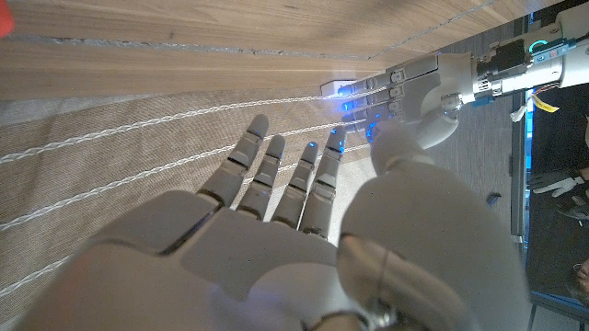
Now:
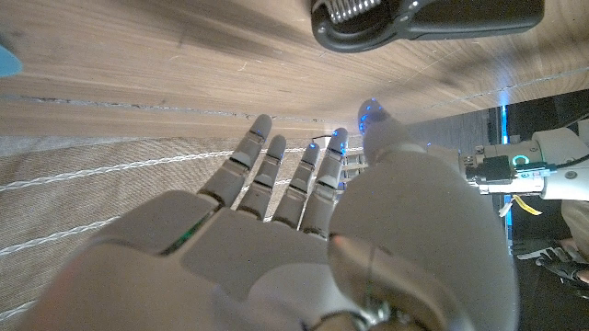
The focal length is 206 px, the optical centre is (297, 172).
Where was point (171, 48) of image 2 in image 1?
out of view
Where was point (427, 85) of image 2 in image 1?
out of view
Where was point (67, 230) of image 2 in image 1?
[105, 185]
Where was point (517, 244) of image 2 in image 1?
[535, 178]
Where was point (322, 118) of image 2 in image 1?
[330, 51]
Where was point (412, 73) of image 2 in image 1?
out of view
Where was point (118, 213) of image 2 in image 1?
[145, 168]
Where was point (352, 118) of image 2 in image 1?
[362, 48]
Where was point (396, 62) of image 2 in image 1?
out of view
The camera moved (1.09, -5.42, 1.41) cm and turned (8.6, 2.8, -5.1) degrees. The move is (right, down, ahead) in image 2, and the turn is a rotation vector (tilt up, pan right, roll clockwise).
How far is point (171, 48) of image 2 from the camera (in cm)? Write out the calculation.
Match in image 1: out of view, so can't triangulate
Depth by eye ≈ 16.1 cm
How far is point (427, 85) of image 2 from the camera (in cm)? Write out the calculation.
Match in image 1: out of view, so can't triangulate
Depth by eye ≈ 30.6 cm
